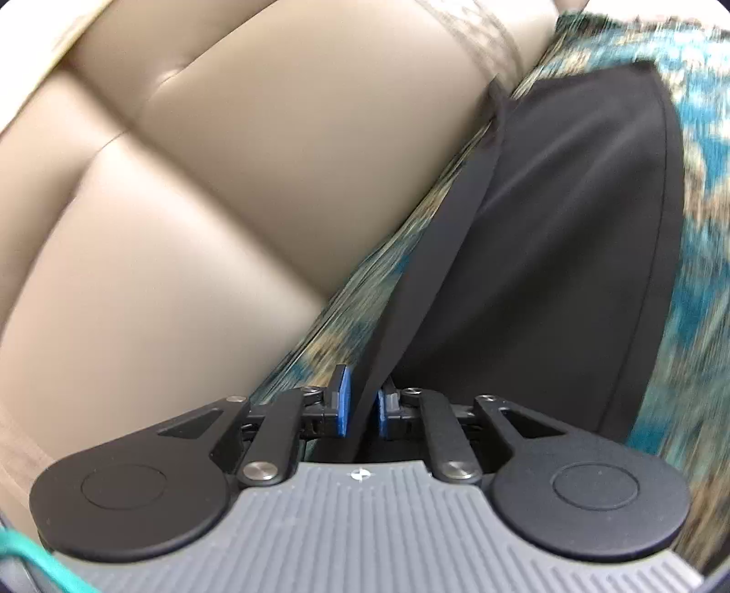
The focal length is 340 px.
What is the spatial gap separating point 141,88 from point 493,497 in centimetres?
39.3

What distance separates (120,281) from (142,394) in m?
0.10

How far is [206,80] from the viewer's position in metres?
0.25

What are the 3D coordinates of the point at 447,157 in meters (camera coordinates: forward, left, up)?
(0.333, -0.090, 0.139)

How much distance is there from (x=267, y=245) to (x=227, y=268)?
0.137ft

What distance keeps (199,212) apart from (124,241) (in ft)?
0.24

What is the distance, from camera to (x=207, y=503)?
4.4 cm

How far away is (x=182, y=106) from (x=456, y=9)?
1.084 ft

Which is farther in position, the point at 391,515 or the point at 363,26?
the point at 363,26

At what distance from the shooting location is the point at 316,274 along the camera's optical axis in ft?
1.05

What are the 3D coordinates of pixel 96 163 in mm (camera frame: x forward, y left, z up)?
(242, 260, 124)

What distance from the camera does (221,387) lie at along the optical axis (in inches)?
11.04

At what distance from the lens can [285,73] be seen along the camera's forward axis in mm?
262

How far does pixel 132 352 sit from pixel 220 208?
0.485 ft

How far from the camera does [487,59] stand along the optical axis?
319 millimetres

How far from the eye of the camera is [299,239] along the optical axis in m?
0.30

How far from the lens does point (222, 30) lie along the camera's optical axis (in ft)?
0.84

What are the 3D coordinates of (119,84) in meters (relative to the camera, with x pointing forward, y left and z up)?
(0.234, 0.248, 0.210)

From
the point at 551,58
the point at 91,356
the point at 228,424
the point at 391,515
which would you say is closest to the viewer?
the point at 391,515

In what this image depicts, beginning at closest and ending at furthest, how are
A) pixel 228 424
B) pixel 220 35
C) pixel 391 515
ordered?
pixel 391 515 → pixel 228 424 → pixel 220 35

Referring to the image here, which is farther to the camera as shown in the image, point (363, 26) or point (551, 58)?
point (551, 58)

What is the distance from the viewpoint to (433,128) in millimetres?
316
